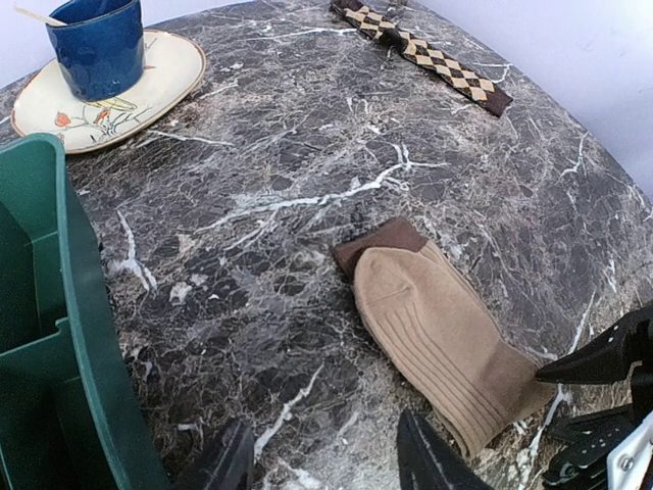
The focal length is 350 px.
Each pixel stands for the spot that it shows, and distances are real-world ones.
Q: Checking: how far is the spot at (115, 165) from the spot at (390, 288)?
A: 231 mm
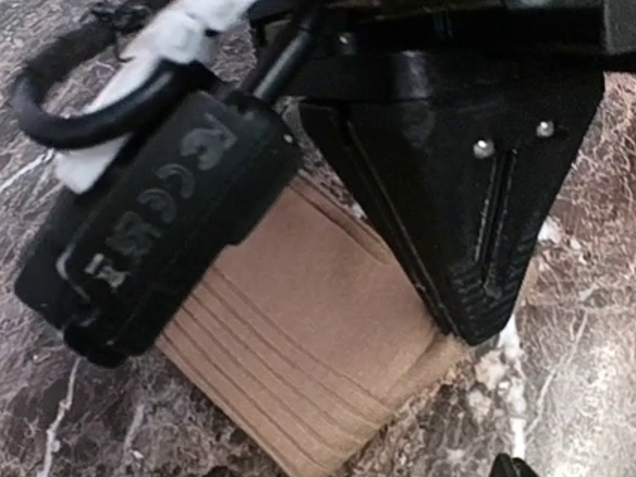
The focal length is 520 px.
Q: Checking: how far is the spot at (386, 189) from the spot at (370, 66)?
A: 28 mm
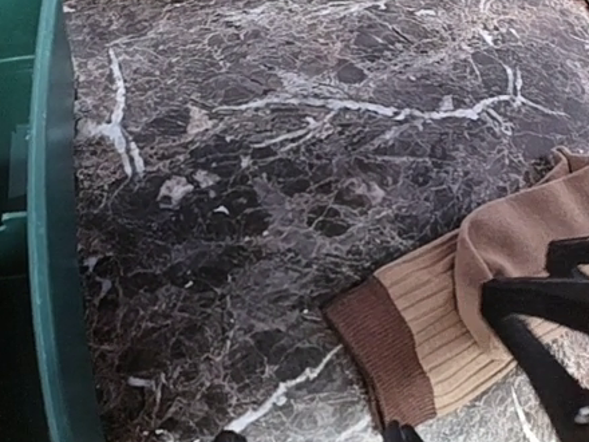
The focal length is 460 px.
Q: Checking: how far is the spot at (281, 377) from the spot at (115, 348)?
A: 69 mm
